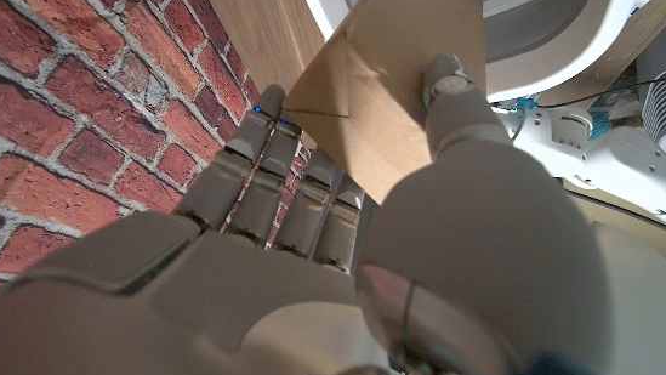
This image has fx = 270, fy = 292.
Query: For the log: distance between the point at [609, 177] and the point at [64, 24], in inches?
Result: They're about 28.5in apart.
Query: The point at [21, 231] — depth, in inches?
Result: 13.0in from the camera.
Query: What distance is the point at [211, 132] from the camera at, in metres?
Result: Close to 0.621m.
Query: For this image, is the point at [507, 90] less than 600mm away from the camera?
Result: Yep.
